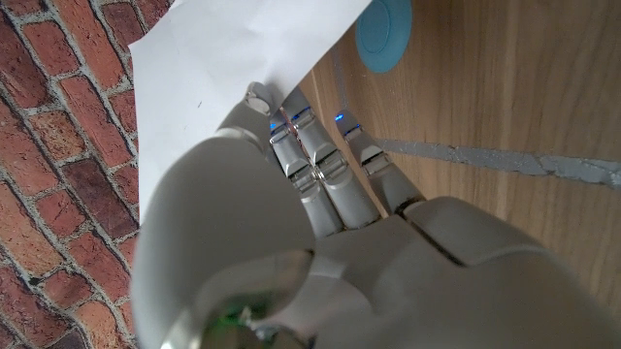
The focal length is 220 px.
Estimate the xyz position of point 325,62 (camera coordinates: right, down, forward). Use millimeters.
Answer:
(38, -204, 411)

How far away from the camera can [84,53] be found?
17.85 inches

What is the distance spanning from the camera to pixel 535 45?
16.0 centimetres

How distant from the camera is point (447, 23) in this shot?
0.20m

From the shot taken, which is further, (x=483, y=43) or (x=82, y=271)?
(x=82, y=271)

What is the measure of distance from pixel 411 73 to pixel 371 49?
0.07m

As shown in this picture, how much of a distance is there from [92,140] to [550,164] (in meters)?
0.74

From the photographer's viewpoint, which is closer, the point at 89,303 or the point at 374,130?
the point at 374,130

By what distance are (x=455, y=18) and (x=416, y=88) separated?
69 millimetres

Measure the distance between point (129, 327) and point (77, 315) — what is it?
114mm

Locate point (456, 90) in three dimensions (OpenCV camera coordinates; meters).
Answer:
(0.152, -0.082, 0.218)

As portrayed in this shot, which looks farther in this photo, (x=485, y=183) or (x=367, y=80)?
(x=367, y=80)

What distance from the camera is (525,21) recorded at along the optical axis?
160 millimetres

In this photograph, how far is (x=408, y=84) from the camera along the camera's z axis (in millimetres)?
266

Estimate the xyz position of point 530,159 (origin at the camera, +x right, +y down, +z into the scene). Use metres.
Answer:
(0.190, -0.016, 0.184)

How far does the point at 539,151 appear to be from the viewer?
177 millimetres

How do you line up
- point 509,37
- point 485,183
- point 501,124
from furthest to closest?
point 485,183 → point 501,124 → point 509,37

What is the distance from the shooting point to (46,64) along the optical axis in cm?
43.6

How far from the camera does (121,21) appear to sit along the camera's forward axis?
0.47 m

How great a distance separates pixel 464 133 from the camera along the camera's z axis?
22.5cm

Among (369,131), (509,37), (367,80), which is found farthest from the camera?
(369,131)

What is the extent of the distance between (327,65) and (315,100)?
0.09 m

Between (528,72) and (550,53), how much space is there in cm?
1.5
